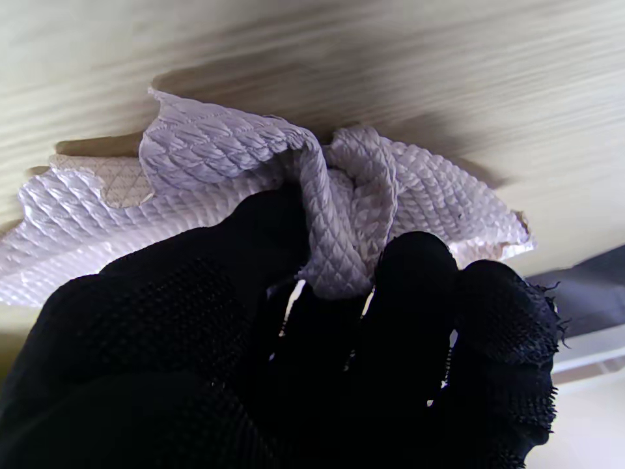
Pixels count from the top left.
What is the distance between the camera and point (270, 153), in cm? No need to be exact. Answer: about 8 centimeters
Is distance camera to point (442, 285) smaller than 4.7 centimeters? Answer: nope
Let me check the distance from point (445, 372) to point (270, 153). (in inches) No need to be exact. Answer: about 3 inches
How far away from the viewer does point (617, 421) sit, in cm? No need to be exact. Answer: about 47 centimeters
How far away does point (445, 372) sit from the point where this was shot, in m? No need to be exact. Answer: about 0.10 meters
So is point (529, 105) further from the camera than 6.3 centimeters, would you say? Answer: yep
